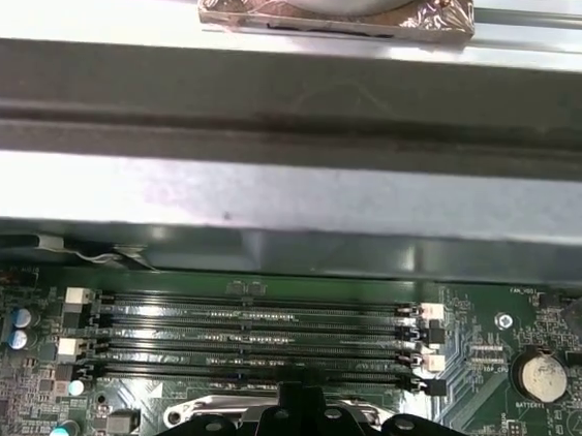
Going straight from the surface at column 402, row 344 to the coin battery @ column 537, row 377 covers 6.1 centimeters.
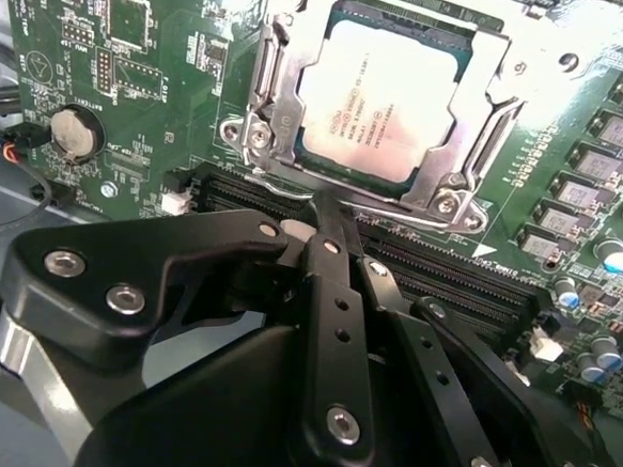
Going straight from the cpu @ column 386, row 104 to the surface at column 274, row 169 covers 4.8 centimeters.
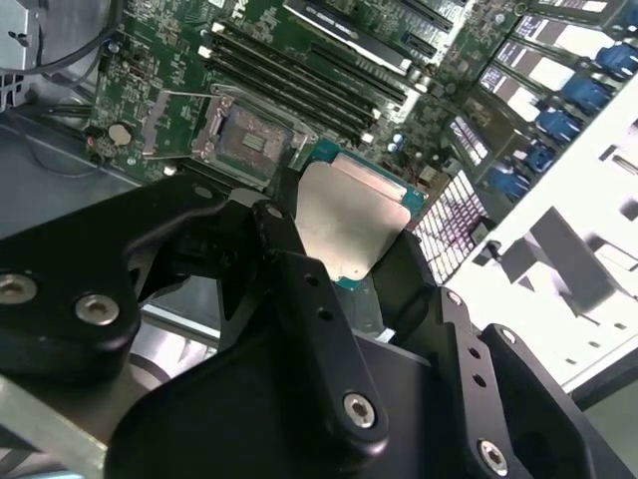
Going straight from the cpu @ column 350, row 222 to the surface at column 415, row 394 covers 7.4 centimeters.
